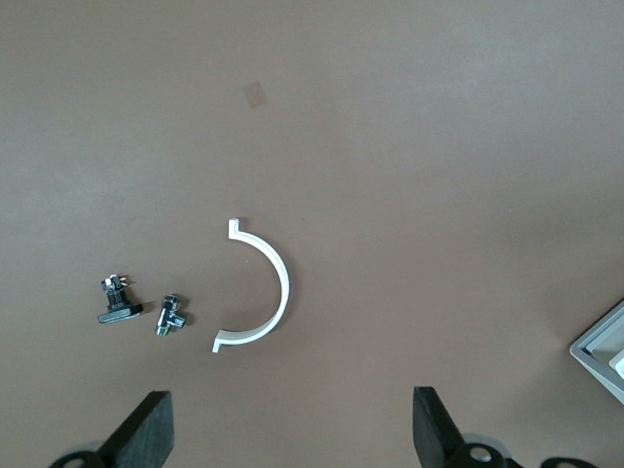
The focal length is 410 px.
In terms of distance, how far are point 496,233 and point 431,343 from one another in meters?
0.179

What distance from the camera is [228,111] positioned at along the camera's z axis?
543mm

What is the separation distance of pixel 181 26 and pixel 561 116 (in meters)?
0.501

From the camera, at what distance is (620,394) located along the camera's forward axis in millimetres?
497

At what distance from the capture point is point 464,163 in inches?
21.08

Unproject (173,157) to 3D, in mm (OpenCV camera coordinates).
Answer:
(-187, -103, 557)

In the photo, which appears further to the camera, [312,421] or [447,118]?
[312,421]

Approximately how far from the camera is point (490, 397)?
0.586 metres

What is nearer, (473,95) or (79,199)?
(473,95)

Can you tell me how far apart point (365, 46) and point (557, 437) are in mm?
622

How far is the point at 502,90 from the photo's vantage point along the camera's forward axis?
518 mm

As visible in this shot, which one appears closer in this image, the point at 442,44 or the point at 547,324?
the point at 442,44

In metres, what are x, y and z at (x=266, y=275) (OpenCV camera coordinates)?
(-0.064, 0.059, 0.576)

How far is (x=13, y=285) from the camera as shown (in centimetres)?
59.9

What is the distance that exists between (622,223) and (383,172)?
32.9cm

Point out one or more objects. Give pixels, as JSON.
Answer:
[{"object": "white half ring", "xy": [284, 286]}]

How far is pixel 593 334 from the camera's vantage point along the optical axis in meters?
0.546

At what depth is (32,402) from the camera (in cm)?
62.8
